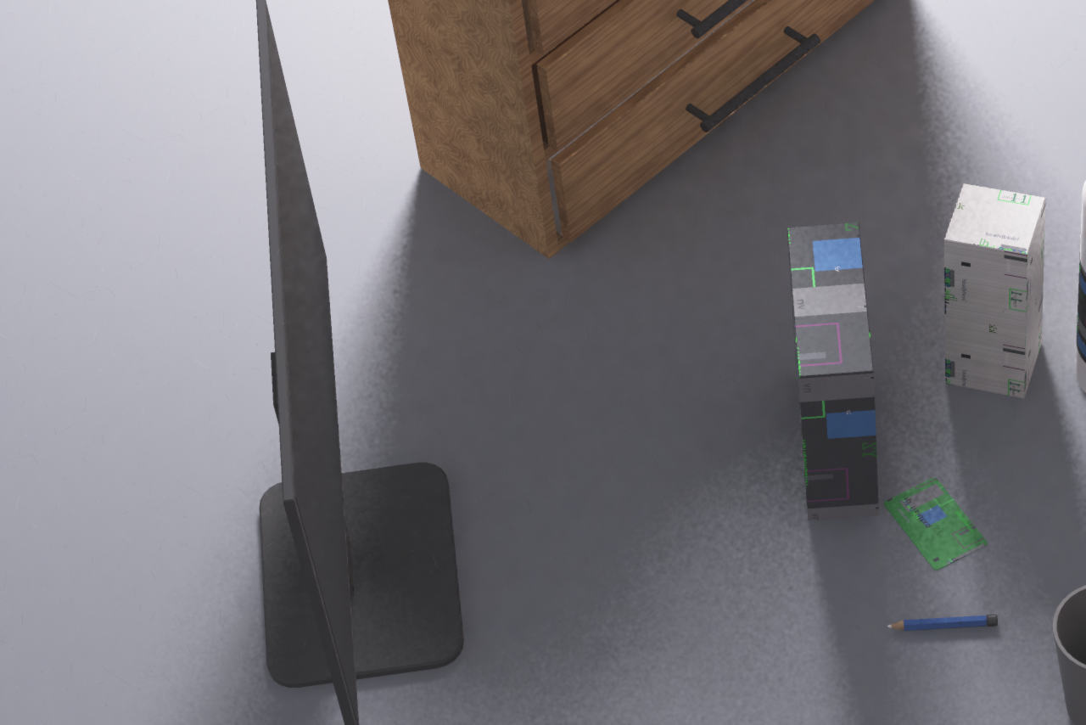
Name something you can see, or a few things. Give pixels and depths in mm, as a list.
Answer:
- card (935, 523): 2731 mm
- box (834, 371): 2595 mm

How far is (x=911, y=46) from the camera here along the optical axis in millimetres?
3102

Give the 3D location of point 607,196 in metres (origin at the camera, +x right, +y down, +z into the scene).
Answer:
(0.060, -0.156, 2.966)

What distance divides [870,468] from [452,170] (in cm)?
56.0

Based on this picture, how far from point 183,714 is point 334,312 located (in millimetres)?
454

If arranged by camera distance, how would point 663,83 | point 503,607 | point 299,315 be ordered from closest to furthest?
point 299,315
point 503,607
point 663,83

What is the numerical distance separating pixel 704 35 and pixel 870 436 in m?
0.480

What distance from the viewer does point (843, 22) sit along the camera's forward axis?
3107 millimetres

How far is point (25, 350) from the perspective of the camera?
116.89 inches

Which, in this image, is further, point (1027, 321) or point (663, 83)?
point (663, 83)

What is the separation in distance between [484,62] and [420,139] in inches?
8.65

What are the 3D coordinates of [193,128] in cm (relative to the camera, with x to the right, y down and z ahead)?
(-34.7, -23.2, 313.3)

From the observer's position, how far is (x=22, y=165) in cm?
312.5

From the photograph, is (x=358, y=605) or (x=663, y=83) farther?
(x=663, y=83)

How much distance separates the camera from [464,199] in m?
3.034

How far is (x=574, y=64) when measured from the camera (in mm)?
2815

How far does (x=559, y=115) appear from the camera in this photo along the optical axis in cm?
284.0

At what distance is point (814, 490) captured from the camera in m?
2.714
